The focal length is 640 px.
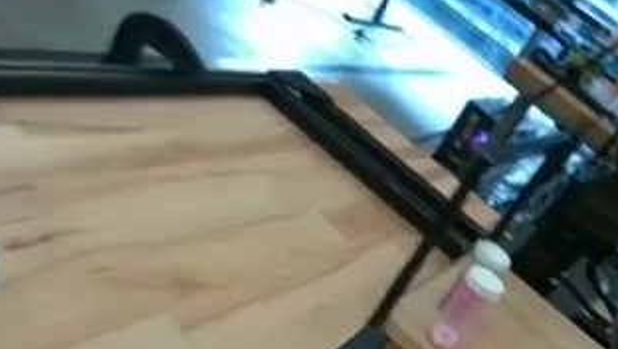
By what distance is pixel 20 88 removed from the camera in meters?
0.545

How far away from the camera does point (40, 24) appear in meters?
2.533

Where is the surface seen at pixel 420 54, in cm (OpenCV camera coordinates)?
(77.5, -81.7, 443.9)

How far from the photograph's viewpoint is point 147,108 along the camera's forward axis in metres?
0.625

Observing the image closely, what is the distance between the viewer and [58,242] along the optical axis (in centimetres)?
43.4

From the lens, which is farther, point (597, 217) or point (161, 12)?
point (161, 12)

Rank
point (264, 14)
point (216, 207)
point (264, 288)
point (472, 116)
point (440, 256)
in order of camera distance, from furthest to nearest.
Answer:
point (264, 14) → point (472, 116) → point (440, 256) → point (216, 207) → point (264, 288)

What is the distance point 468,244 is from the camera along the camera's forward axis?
665 mm

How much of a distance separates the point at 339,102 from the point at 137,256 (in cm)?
43.7

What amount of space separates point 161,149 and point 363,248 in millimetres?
191

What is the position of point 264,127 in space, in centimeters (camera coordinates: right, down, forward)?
(-4.2, -4.7, 70.2)

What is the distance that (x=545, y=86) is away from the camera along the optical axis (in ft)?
6.191

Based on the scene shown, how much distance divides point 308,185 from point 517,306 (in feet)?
0.769

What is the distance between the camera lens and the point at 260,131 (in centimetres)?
68.8

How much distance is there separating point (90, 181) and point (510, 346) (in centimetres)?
33.3

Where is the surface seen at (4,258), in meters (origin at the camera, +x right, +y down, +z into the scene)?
(-0.170, 0.050, 0.405)

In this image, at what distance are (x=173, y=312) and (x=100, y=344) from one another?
0.054 meters

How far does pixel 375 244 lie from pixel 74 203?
25.8 centimetres

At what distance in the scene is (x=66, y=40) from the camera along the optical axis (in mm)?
2529

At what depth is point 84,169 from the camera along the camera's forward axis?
0.507m

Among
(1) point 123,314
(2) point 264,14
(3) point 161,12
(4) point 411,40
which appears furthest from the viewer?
(4) point 411,40

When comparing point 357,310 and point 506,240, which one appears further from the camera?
point 506,240
